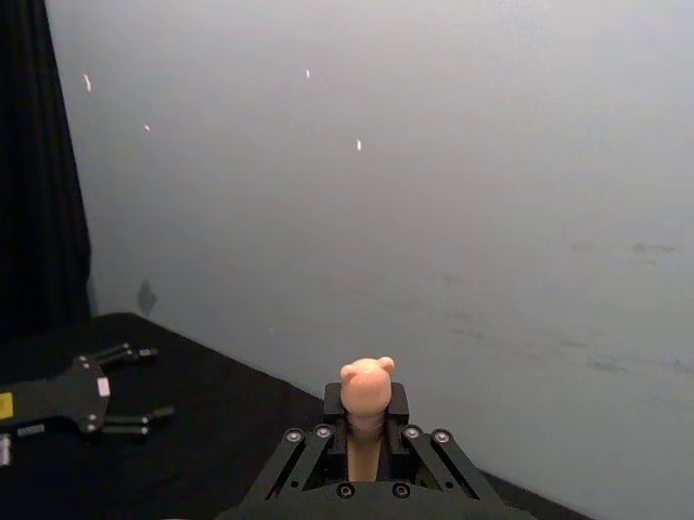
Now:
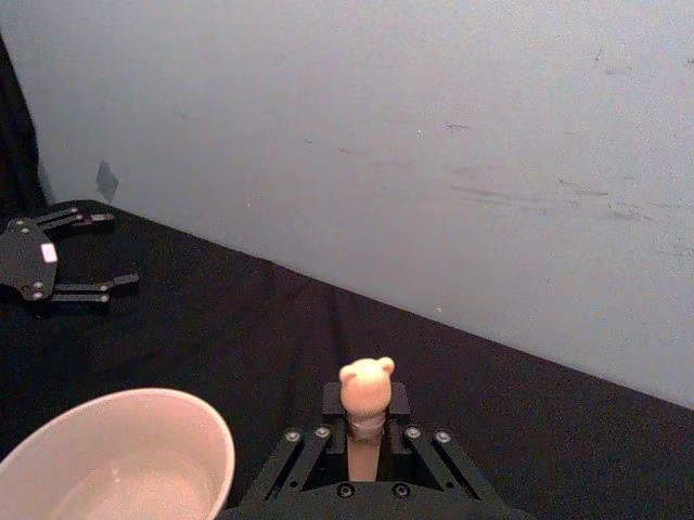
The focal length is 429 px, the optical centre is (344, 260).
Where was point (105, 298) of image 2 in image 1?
[145, 430]
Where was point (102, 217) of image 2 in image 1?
[148, 352]
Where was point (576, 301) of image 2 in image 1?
[570, 442]
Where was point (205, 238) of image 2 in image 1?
[230, 356]
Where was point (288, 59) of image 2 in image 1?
[313, 214]
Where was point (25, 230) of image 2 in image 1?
[86, 365]
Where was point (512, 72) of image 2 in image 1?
[497, 240]
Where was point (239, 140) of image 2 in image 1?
[267, 274]
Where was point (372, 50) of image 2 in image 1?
[382, 214]
